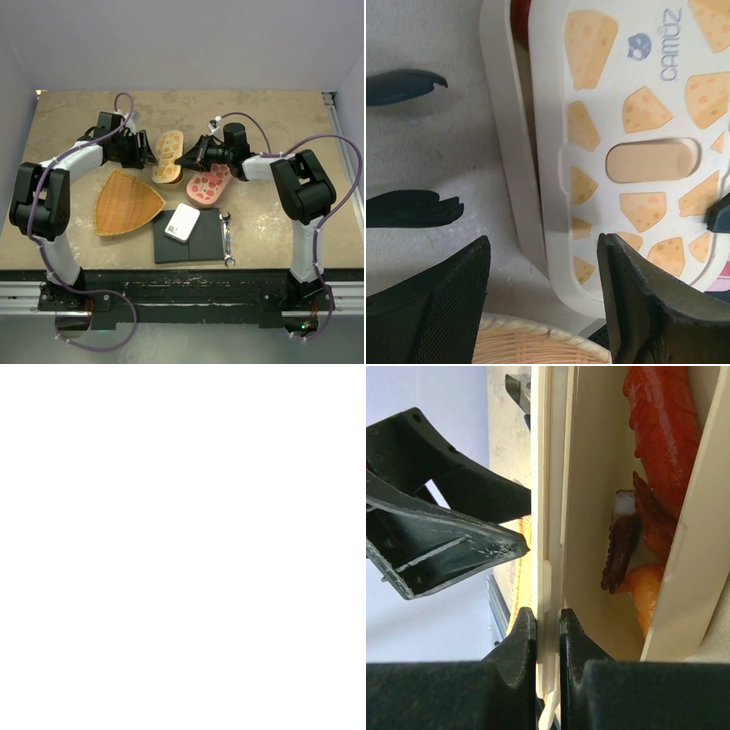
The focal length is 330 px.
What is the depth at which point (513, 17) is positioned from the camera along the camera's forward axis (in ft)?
0.464

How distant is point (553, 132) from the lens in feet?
0.471

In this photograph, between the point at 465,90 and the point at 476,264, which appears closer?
the point at 476,264

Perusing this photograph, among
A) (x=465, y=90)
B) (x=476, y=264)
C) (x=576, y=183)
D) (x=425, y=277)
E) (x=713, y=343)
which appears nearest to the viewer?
(x=713, y=343)

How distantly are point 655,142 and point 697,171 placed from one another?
2.8 centimetres

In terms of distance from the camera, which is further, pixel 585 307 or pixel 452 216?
pixel 585 307

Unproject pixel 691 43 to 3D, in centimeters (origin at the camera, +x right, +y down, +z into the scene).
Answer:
(6.1, -5.9, 13.4)

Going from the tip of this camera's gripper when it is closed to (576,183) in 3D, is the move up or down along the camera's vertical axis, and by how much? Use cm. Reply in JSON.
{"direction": "up", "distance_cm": 2.5}

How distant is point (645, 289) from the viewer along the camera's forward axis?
8.7 cm

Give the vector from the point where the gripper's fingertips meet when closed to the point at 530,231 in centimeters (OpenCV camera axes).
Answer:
(-1.1, 0.2, 3.7)

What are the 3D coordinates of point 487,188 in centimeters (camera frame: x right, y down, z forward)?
(-3.5, 0.4, 19.5)

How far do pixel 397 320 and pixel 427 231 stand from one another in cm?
12.3

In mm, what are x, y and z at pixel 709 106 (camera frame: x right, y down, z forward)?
(73, -34, 144)

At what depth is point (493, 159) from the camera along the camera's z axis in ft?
0.629

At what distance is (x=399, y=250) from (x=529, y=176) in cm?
8.1

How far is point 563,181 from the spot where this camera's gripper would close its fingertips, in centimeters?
2.7

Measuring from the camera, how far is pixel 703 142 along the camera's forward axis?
14.9 cm

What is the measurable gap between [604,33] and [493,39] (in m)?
0.056

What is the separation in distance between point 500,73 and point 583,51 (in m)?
0.047

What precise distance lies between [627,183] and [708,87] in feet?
0.183

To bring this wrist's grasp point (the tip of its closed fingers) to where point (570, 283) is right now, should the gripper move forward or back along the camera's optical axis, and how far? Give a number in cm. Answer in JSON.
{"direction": "forward", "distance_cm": 2.3}

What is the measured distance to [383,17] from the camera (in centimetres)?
15.1

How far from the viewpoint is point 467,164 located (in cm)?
18.5

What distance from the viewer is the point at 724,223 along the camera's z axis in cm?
16.0

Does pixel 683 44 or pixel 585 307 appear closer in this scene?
pixel 683 44

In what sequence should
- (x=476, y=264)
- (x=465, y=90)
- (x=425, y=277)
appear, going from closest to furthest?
(x=425, y=277) → (x=476, y=264) → (x=465, y=90)

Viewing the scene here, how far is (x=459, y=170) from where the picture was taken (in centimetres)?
18.3
